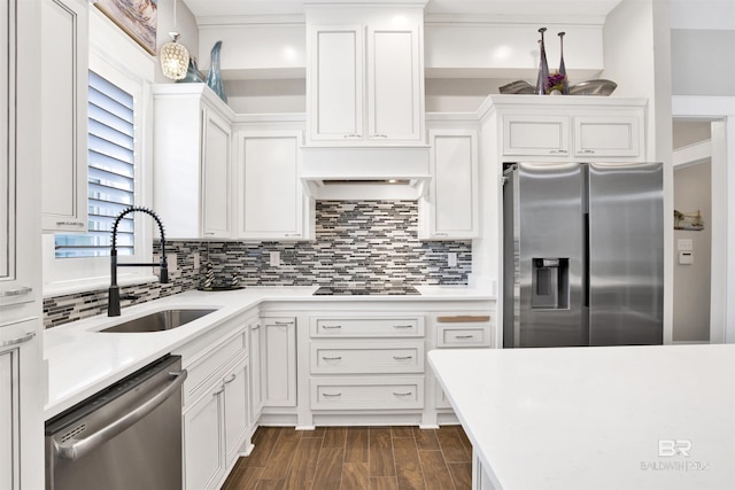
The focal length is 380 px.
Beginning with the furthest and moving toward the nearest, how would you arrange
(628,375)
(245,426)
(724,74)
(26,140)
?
(724,74)
(245,426)
(628,375)
(26,140)

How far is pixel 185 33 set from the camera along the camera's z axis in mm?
2646

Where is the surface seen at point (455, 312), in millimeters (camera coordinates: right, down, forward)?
(589, 454, 2523)

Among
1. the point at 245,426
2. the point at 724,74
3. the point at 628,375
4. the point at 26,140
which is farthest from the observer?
the point at 724,74

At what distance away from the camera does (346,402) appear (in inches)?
98.0

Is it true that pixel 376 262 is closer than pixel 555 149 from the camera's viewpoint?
No

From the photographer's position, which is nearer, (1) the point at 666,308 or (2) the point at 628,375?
(2) the point at 628,375

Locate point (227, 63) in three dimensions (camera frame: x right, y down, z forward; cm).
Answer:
(-105, -137, 284)

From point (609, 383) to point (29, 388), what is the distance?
121cm

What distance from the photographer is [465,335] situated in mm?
2510

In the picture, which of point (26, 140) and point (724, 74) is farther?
point (724, 74)

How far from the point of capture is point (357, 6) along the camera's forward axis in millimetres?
2600

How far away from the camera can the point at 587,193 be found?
88.5 inches

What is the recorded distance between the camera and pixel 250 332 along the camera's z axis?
226cm

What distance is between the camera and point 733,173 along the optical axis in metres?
2.58

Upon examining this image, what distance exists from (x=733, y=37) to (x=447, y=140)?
207 cm

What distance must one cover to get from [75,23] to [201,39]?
72.0 inches

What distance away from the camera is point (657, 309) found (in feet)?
7.32

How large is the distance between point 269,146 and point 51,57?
1.66 metres

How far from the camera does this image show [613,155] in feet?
8.18

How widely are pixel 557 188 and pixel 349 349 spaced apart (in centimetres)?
164

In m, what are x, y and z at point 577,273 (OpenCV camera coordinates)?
(1.24, 0.17, 2.23)

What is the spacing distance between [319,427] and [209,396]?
1.09 m
